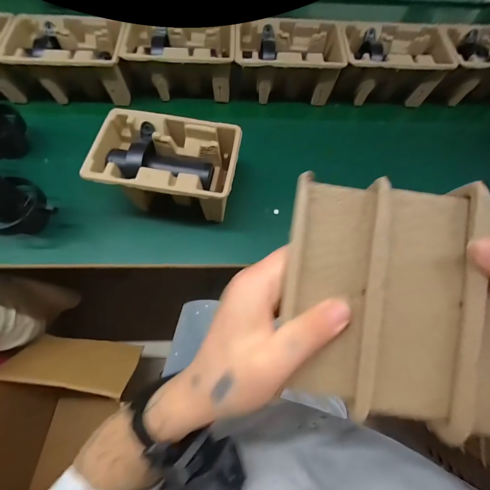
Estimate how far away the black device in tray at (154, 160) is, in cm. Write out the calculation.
Opposite edges: (105, 159), (213, 171)
Real span ~ 18.3 cm
Span in pixels = sqrt((213 - 105)**2 + (171 - 159)**2) = 109 px
Focal length ~ 270 px
Distance from the camera = focal length * real span / span in pixels = 270 * 18.3 / 109 = 45.3 cm
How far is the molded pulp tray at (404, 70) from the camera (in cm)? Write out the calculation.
Opposite edges: (348, 64), (457, 64)
Real span ~ 24.3 cm
Span in pixels = 457 - 348 = 109 px
Distance from the camera = focal length * real span / span in pixels = 270 * 24.3 / 109 = 60.2 cm
